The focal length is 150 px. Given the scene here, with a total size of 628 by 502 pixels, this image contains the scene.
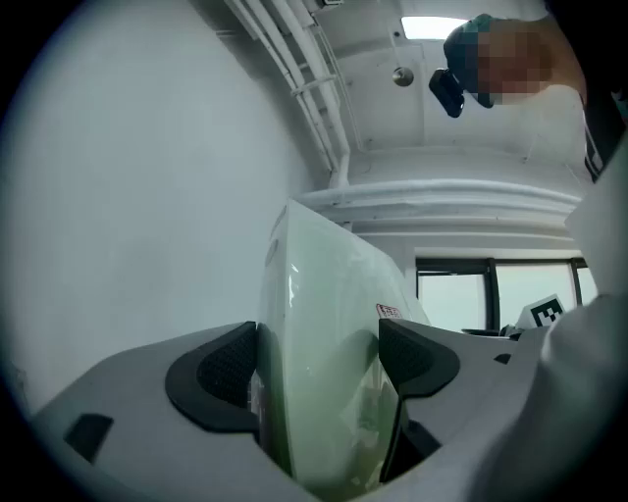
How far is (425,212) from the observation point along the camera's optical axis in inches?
38.78

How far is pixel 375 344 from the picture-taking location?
0.295 feet

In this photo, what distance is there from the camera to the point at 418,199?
3.082 ft

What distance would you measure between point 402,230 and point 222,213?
1.46 metres

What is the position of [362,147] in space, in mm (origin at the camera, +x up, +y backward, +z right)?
(1288, -1592, 583)

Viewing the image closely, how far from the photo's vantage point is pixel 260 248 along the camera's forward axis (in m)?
1.06

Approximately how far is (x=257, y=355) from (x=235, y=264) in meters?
0.93

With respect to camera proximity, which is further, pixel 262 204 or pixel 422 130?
pixel 422 130

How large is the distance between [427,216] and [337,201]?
0.74 meters

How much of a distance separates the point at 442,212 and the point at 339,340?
52.51 inches

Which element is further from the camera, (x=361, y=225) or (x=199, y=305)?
(x=361, y=225)

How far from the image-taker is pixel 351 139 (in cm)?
148.4

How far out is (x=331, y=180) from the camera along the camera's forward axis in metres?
1.54

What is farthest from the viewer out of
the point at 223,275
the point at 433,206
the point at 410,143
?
the point at 410,143

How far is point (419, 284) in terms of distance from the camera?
1.33 metres

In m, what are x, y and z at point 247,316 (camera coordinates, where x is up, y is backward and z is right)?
(-0.471, -0.951, -0.485)

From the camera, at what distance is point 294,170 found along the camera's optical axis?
1368 mm

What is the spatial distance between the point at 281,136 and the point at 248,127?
384mm

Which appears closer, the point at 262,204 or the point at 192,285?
the point at 192,285

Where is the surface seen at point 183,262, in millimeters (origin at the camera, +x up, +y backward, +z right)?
(-60, -592, -655)

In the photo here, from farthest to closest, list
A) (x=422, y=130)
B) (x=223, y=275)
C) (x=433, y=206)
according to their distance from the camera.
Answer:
(x=422, y=130) > (x=433, y=206) > (x=223, y=275)

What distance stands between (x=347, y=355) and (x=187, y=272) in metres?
0.86

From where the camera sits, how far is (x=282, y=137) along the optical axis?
1.16m
